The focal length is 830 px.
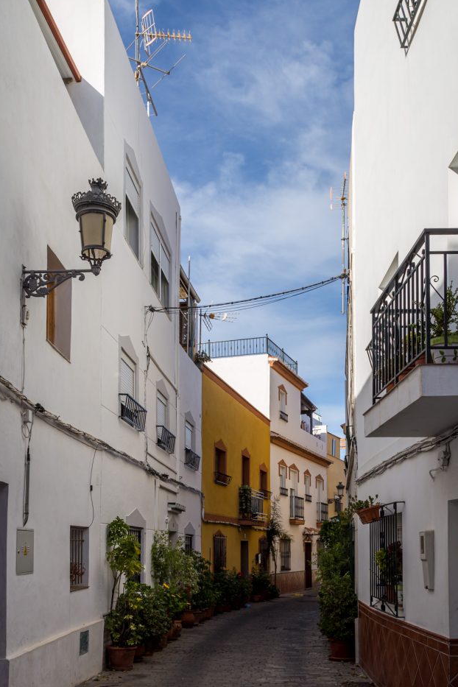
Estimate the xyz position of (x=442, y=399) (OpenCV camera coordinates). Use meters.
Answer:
(1.58, 0.41, 6.10)

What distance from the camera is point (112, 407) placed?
41.6ft

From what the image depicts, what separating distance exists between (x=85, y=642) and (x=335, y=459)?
1461 inches

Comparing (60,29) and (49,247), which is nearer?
(49,247)

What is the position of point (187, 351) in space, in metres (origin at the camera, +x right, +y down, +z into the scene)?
(-1.08, 0.21, 21.53)

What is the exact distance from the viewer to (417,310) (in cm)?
679

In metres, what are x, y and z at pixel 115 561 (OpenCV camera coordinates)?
(-1.67, 3.20, 12.08)

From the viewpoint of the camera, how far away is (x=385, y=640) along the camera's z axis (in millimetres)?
9762

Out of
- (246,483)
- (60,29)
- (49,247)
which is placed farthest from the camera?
(246,483)

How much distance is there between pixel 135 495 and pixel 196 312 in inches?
367

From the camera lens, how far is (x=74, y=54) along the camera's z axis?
12721 mm

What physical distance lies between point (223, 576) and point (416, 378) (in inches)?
695

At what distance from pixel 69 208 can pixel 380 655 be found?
22.1 feet

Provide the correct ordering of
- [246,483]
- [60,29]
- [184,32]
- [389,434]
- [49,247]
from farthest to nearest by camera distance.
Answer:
[246,483] > [184,32] > [60,29] > [49,247] > [389,434]

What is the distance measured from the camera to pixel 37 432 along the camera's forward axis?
29.3 ft

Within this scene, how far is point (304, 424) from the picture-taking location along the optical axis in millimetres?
39214

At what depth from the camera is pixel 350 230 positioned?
17901mm

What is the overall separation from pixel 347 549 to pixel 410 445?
21.5 feet

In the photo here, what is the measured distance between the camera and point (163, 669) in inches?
466

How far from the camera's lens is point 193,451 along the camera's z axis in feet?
69.5

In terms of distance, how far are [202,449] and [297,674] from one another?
11604 millimetres

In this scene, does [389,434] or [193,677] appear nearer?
[389,434]

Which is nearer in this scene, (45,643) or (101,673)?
(45,643)
